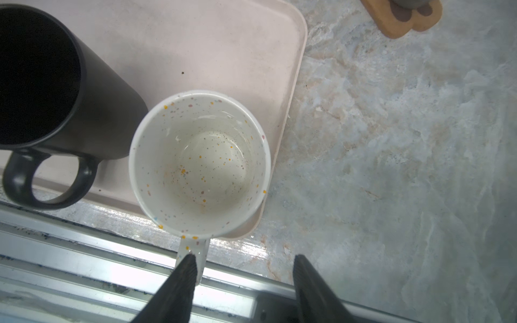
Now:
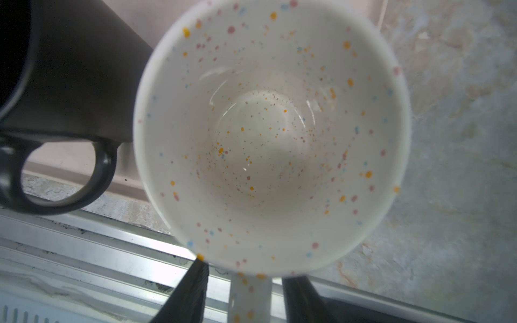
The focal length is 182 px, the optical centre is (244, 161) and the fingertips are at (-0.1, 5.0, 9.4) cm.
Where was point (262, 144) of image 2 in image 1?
[214, 168]
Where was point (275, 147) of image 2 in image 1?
[223, 171]
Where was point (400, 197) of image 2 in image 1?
[308, 212]
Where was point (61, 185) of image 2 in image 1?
[39, 191]
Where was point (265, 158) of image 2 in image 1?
[216, 178]
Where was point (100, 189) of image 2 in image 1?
[79, 194]
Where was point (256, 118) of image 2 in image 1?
[210, 150]
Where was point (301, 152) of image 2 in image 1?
[241, 175]
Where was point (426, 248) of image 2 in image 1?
[325, 249]
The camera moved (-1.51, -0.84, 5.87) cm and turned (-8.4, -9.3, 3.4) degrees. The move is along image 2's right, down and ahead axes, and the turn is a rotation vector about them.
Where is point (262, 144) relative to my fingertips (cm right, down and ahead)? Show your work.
Match in image 1: (214, 168)
Lens distortion: small
Without the rotation = (214, 168) rotated by (8.4, 9.3, -3.4) degrees = (243, 142)
Disparity in x = 243 - 262 = -19 px
Pixels from centre = 243 - 244 = -1 px
Depth = (focal length · move right - pixels from centre · move ahead) / disparity = (182 · (-1.51) - (-1) · 5.87) / (-19) = (-274.82 - (-5.87)) / (-19) = -268.95 / (-19) = 14.2 cm
Right of the camera = (x - centre x) · depth / focal length = (262 - 244) · 14.2 / 182 = 1.4 cm
Down from the camera = (y - centre y) · depth / focal length = (144 - 161) · 14.2 / 182 = -1.3 cm
Offset = (right, down, depth) - fingertips = (1.4, -1.3, 14.2) - (-0.1, 5.0, 9.4) = (1.5, -6.3, 4.8) cm
Would closing now pinch that exact spot? no
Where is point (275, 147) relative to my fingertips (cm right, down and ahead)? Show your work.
Match in image 1: (223, 171)
Lens distortion: small
Without the rotation = (223, 171) rotated by (8.4, 9.3, -3.4) degrees = (252, 145)
Disparity in x = 252 - 275 = -23 px
Pixels from centre = 252 - 244 = 8 px
Depth = (focal length · move right - pixels from centre · move ahead) / disparity = (182 · (-1.51) - 8 · 5.87) / (-23) = (-274.82 - 46.96) / (-23) = -321.78 / (-23) = 14.0 cm
Right of the camera = (x - centre x) · depth / focal length = (275 - 244) · 14.0 / 182 = 2.4 cm
Down from the camera = (y - centre y) · depth / focal length = (147 - 161) · 14.0 / 182 = -1.1 cm
Offset = (right, down, depth) - fingertips = (2.4, -1.1, 14.0) - (-0.1, 5.0, 9.4) = (2.5, -6.1, 4.6) cm
Would closing now pinch that exact spot? no
